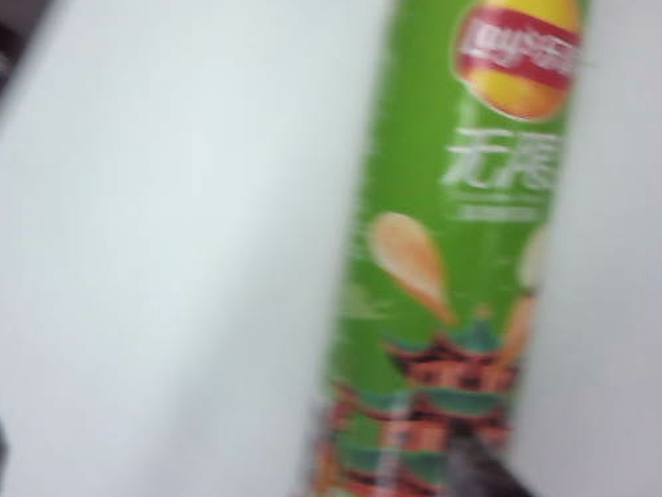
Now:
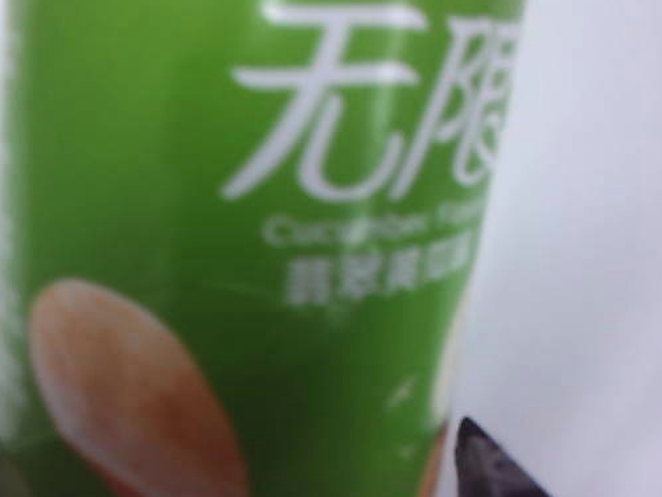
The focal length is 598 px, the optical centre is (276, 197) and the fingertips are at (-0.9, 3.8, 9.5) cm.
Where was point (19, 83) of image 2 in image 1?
[379, 156]
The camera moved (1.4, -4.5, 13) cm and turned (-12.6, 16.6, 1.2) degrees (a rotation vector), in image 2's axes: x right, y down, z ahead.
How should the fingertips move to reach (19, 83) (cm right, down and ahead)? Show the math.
Same point in image 1: (379, 156)
Lens distortion: small
Corrected for the turn = (379, 156) rotated by (12.6, -16.6, -1.2) degrees = (202, 19)
Shift in x = 202 − 19 = 183 px
Pixels from centre = 202 − 276 = -74 px
Depth = (focal length × move right − pixels from centre × move ahead) / shift = (598 × 1.4 − (-74) × 13) / 183 = (837.2 − (-962)) / 183 = 1799.2 / 183 = 9.8 cm
Right of the camera = (x − centre x) × depth / focal length = (19 − 276) × 9.8 / 598 = -4.2 cm
Down from the camera = (y − centre y) × depth / focal length = (83 − 197) × 9.8 / 598 = -1.9 cm
Offset = (right, down, depth) − fingertips = (-4.2, -1.9, 9.8) − (-0.9, 3.8, 9.5) = (-3.3, -5.7, 0.3) cm
Would the fingertips close on that exact spot? no
